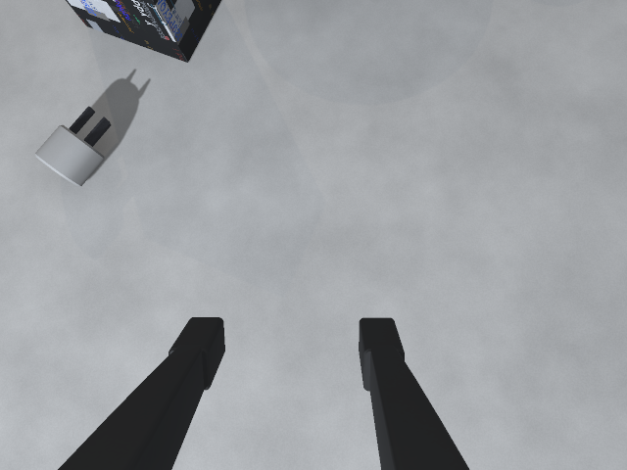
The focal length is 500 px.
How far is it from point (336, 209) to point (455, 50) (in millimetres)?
128

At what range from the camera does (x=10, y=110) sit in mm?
330

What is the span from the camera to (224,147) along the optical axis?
0.311 metres

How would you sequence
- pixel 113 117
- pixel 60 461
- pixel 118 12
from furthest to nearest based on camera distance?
pixel 113 117
pixel 118 12
pixel 60 461

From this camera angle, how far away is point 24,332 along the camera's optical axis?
0.960 feet

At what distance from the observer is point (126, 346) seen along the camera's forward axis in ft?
0.938

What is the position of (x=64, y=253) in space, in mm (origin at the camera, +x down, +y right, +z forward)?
(11, -152, 303)

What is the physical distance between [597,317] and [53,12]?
1.305 feet

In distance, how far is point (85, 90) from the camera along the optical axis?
0.329 m

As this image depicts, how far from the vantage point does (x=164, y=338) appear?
28.5cm

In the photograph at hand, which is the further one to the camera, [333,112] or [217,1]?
[217,1]

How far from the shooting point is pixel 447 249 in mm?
284

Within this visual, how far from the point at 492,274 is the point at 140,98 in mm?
245

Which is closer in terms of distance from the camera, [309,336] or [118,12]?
[309,336]

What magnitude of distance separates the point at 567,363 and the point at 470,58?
0.189m

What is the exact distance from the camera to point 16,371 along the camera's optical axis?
28.8 centimetres

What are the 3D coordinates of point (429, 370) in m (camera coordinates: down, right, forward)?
(0.074, 0.063, 0.269)
